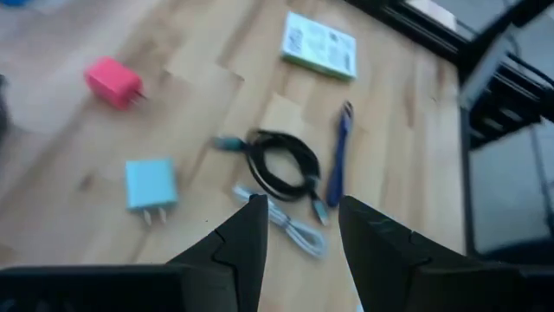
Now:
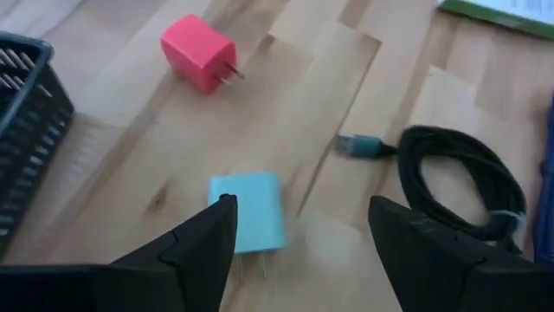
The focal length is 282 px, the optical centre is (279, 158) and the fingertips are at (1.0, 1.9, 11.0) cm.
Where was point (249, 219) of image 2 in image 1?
[152, 185]
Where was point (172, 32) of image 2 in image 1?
[94, 68]
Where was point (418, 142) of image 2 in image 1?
[261, 139]
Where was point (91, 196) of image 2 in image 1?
[28, 182]
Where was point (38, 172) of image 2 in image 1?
out of view
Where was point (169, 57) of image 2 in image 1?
[90, 85]
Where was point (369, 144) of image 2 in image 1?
[233, 141]
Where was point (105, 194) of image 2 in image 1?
[40, 180]
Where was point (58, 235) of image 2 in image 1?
[3, 208]
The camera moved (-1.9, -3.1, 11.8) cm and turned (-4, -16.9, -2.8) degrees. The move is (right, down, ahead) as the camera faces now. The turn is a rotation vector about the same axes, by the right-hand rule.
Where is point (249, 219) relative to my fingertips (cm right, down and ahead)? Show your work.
In image 1: (152, 185)
Lens distortion: small
Without the rotation = (152, 185) rotated by (4, 16.9, 2.8) degrees = (242, 160)
Parallax in y = 160 - 219 = -59 px
Pixels from centre = 160 - 158 = 2 px
Depth = (focal length * move down - pixels from centre * move ahead) / parallax = (282 * (-3.1) - 2 * 11.8) / (-59) = (-874.2 - 23.6) / (-59) = -897.8 / (-59) = 15.2 cm
Right of the camera = (x - centre x) * depth / focal length = (249 - 279) * 15.2 / 282 = -1.6 cm
Down from the camera = (y - centre y) * depth / focal length = (219 - 158) * 15.2 / 282 = 3.3 cm
From the fingertips = (right, down, depth) - fingertips = (-1.6, 3.3, 15.2) - (1.0, 1.9, 11.0) = (-2.6, 1.4, 4.2) cm
Is that point where the fingertips would close? no
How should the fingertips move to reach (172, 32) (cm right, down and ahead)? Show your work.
In image 1: (94, 68)
Lens distortion: small, but there's too little parallax to triangulate reliably
Estimated depth ~ 18.2 cm
Right of the camera = (x - centre x) * depth / focal length = (172 - 279) * 18.2 / 282 = -6.9 cm
Down from the camera = (y - centre y) * depth / focal length = (32 - 158) * 18.2 / 282 = -8.1 cm
From the fingertips = (right, down, depth) - fingertips = (-6.9, -8.1, 18.2) - (1.0, 1.9, 11.0) = (-7.9, -10.0, 7.2) cm
Is that point where the fingertips would close? no
